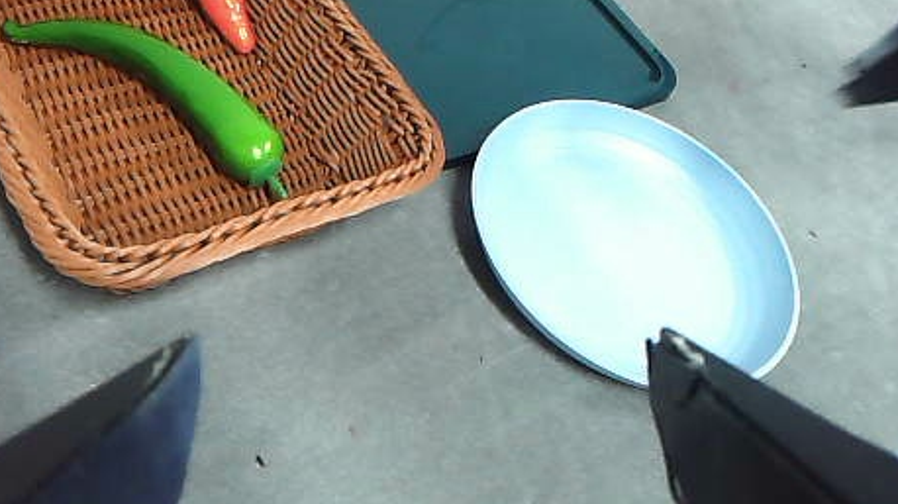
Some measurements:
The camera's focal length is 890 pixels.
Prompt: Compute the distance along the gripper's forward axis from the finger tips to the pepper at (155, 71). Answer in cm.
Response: 32.6cm

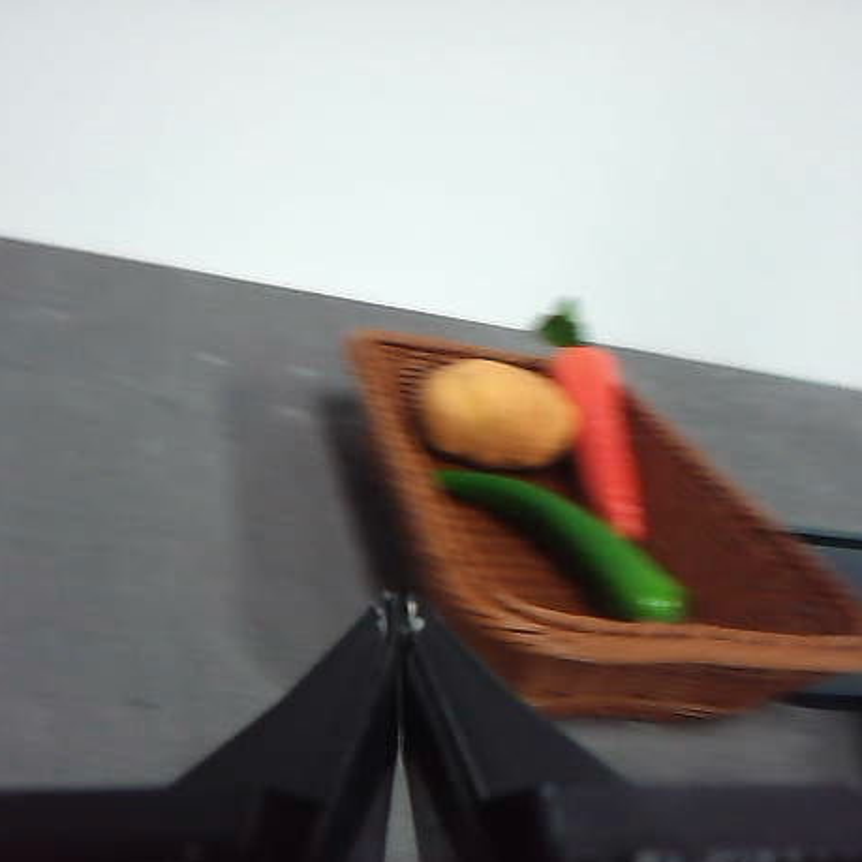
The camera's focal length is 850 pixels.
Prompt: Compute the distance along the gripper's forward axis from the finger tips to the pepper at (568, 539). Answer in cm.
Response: 25.8cm

